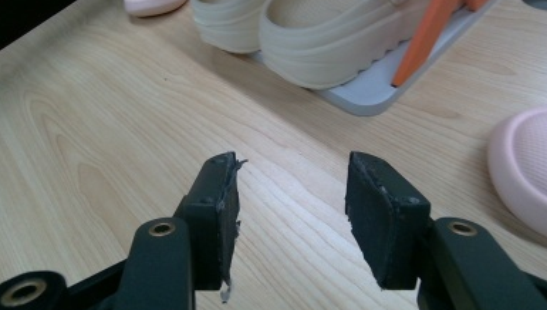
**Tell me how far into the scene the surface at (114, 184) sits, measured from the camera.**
approx. 25.9 cm

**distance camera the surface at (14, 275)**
approx. 23.1 cm

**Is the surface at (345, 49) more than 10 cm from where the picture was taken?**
yes

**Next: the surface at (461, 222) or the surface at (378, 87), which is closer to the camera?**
the surface at (461, 222)

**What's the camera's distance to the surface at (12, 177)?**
approx. 29.2 cm

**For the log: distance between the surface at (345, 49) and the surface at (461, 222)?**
approx. 17.8 cm

